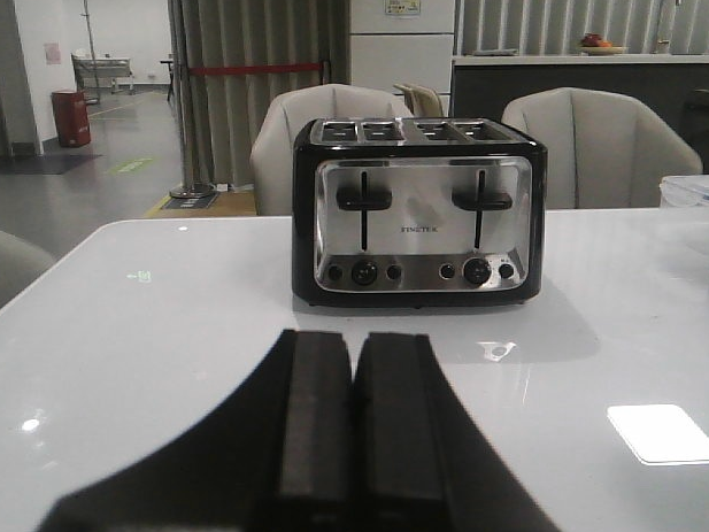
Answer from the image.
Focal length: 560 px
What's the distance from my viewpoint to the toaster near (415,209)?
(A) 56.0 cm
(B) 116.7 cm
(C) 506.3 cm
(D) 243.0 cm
A
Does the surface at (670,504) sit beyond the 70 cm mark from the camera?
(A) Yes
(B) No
B
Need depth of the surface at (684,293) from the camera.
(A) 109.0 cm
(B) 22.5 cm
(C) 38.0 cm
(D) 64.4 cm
D
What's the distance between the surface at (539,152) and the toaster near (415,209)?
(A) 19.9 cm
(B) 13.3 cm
B
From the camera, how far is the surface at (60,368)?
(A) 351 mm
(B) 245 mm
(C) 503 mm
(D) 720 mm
C
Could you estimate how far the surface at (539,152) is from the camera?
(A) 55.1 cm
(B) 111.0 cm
A
